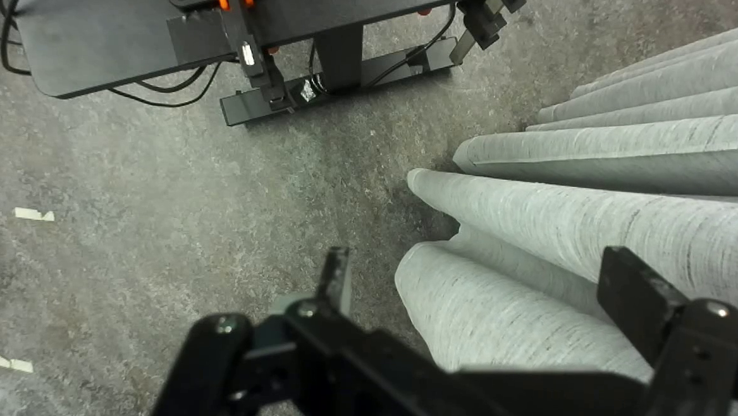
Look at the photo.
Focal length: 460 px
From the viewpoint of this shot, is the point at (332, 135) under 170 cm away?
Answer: Yes.
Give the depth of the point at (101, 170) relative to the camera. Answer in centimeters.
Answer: 121
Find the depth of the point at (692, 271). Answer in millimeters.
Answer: 200
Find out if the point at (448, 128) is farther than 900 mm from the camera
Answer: Yes.
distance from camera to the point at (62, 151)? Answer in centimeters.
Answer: 120
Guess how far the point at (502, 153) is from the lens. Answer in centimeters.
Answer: 64
